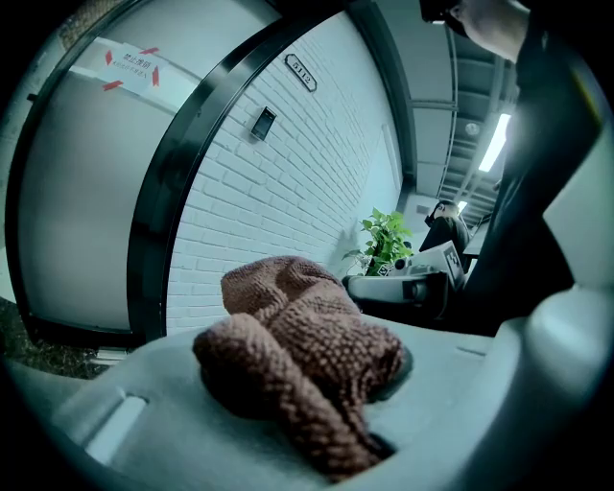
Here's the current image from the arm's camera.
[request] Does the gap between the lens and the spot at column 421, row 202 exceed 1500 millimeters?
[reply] Yep
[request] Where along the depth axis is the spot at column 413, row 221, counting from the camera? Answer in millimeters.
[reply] Approx. 2837 millimeters
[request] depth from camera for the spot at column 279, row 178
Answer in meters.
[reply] Approx. 0.689 meters
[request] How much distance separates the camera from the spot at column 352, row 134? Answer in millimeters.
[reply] Approx. 1010 millimeters
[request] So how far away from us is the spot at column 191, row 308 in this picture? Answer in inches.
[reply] Approx. 20.6 inches
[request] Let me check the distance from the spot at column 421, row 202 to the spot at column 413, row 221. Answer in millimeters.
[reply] Approx. 504 millimeters
